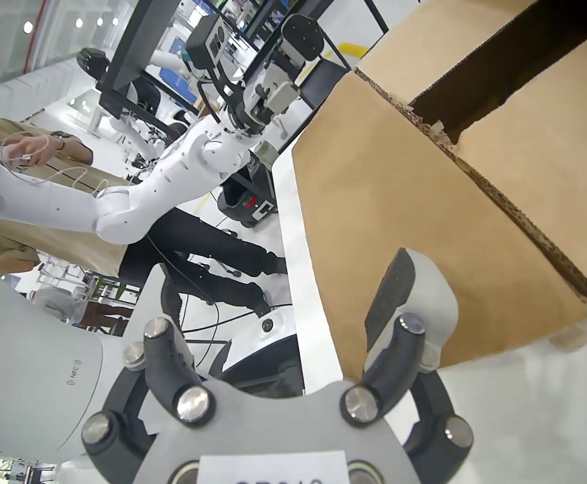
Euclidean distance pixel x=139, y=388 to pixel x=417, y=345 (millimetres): 93
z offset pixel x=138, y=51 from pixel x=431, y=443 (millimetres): 556
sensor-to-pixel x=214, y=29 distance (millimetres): 283
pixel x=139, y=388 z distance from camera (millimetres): 74
